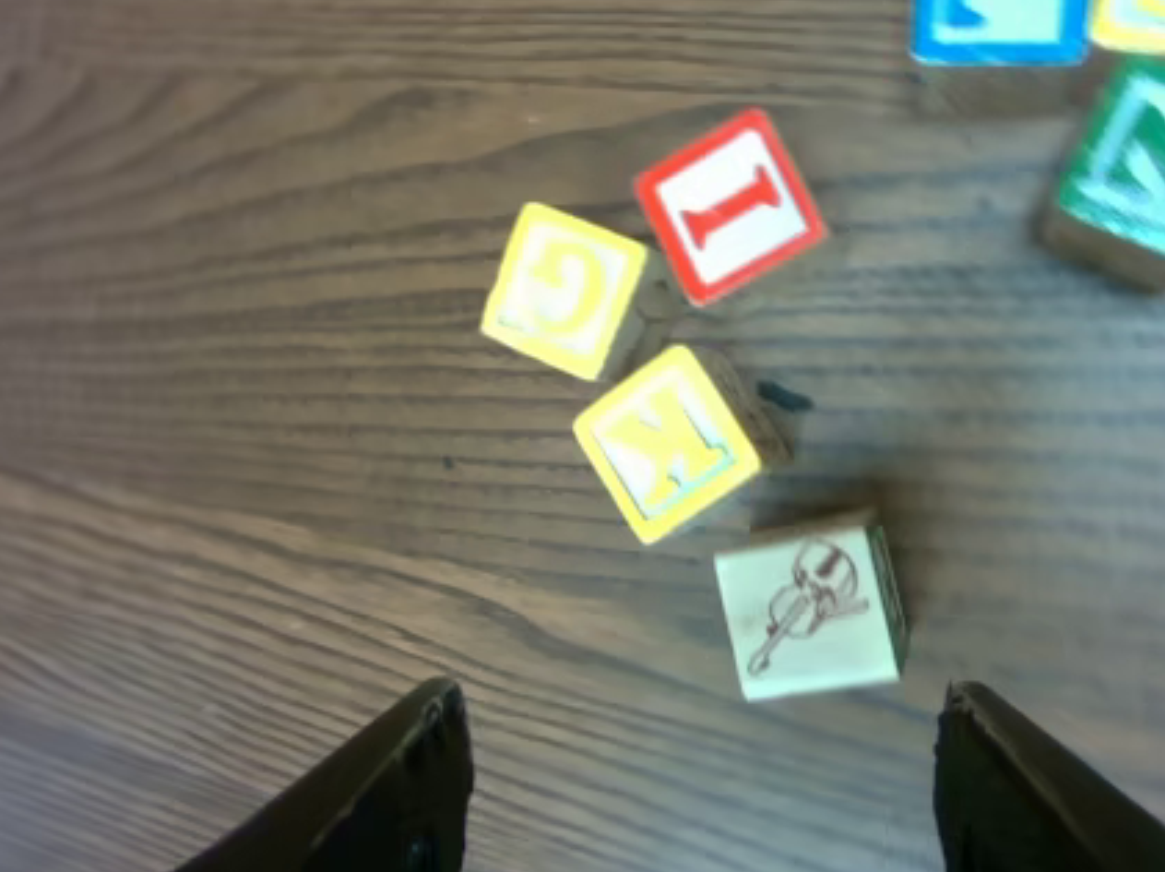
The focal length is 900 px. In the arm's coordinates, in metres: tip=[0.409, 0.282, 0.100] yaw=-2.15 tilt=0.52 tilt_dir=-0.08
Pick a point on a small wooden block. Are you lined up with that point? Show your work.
Small wooden block: at (806, 582)
Going straight down, the gripper lands at: (806, 594)
Offset right in the picture: about 0.000 m
Offset up in the picture: about 0.002 m
Picture right, in the arm's axes = (cos(yaw), sin(yaw)) = (cos(-2.15), sin(-2.15)) = (-0.547, -0.837)
Picture up, in the arm's axes = (-sin(yaw), cos(yaw)) = (0.837, -0.547)
Move = offset right * picture right + offset up * picture up = 0.000 * (-0.547, -0.837) + 0.002 * (0.837, -0.547) = (0.002, -0.001) m
New position = tip + move = (0.409, 0.282) + (0.002, -0.001) = (0.411, 0.281) m
Distance to move = sqrt(0.002^2 + (-0.001)^2) = 0.002 m
Lined up (within 0.02 m)? 0.002 < 0.02, so yes
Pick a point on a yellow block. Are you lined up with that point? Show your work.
Yellow block: at (574, 264)
Going straight down, the gripper lands at: (806, 594)
Offset right in the picture: about -0.047 m
Offset up in the picture: about 0.065 m
Picture right, in the arm's axes = (cos(yaw), sin(yaw)) = (cos(-2.15), sin(-2.15)) = (-0.547, -0.837)
Picture up, in the arm's axes = (-sin(yaw), cos(yaw)) = (0.837, -0.547)
Move = offset right * picture right + offset up * picture up = -0.047 * (-0.547, -0.837) + 0.065 * (0.837, -0.547) = (0.080, 0.004) m
New position = tip + move = (0.409, 0.282) + (0.080, 0.004) = (0.489, 0.286) m
Distance to move = sqrt(0.080^2 + 0.004^2) = 0.080 m
Lined up (within 0.02 m)? 0.080 >= 0.02, so no
